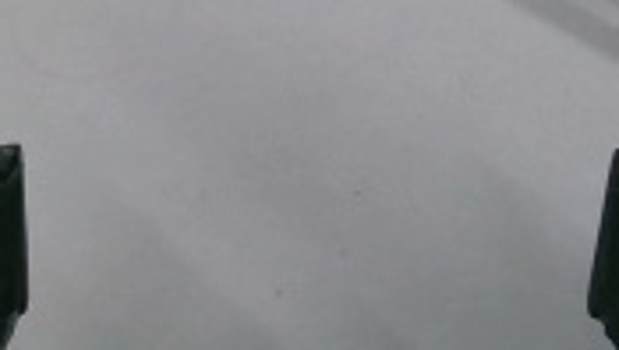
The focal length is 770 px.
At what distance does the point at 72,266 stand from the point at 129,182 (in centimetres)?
2.1

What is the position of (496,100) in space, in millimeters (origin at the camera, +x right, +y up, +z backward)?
(39, 16, -164)

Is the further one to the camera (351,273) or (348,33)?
(348,33)

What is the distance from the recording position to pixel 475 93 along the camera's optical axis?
6.49 inches

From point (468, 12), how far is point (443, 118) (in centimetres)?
3.3

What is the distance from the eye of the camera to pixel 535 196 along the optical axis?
0.15 m

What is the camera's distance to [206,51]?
170 mm

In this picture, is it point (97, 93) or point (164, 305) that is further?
point (97, 93)

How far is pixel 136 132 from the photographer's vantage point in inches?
6.18

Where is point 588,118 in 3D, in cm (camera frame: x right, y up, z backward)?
(5.6, 1.2, -16.2)

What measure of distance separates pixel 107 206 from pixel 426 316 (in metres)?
0.06

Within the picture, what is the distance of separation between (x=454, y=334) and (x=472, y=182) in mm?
32

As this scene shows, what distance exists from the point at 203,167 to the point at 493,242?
5.7 cm

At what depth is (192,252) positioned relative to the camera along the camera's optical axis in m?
0.14

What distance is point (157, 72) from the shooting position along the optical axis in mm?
166

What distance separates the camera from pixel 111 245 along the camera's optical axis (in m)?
0.14

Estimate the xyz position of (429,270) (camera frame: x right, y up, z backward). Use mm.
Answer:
(21, -17, -142)

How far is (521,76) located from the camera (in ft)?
0.55

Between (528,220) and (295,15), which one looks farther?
(295,15)

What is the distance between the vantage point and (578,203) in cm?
15.1

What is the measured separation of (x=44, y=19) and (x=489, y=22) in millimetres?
103
